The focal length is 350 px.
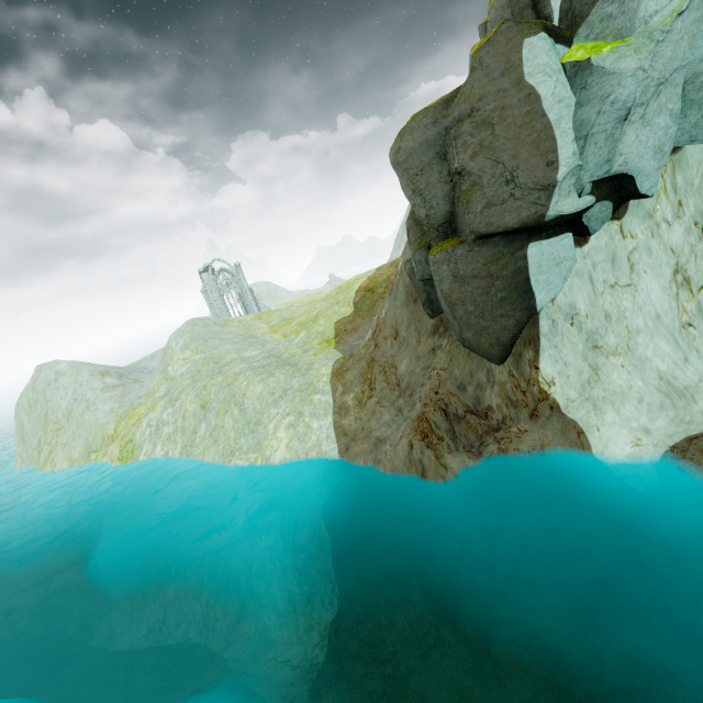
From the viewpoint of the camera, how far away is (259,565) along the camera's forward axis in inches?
641

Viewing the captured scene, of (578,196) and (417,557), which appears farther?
(417,557)

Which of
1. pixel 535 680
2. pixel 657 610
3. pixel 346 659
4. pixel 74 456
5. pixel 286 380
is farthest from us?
pixel 74 456

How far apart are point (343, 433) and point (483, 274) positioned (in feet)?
34.4

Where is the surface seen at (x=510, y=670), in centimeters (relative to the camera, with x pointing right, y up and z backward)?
(507, -1018, -1122)

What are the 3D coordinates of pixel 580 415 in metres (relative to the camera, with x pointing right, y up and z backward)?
(8.39, -2.36, -12.88)

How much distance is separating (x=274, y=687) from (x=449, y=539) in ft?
27.4

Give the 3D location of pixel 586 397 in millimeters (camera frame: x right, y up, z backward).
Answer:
(8673, -1686, -13000)

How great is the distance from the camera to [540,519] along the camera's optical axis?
40.0 ft

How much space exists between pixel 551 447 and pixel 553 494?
1716mm

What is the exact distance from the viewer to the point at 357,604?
565 inches

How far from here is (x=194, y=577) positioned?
18312 mm

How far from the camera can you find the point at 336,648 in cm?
1378

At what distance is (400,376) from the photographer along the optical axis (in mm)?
17812

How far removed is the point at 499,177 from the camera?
1212 cm

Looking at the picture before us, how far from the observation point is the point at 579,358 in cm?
1326

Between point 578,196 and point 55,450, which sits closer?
point 578,196

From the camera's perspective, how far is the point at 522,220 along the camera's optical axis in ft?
39.9

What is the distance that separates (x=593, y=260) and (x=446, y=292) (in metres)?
5.44

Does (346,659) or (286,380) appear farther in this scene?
(286,380)

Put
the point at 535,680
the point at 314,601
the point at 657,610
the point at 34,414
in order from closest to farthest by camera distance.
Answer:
the point at 657,610
the point at 535,680
the point at 314,601
the point at 34,414

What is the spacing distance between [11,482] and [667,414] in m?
51.2

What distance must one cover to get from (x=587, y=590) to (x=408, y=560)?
20.4 feet
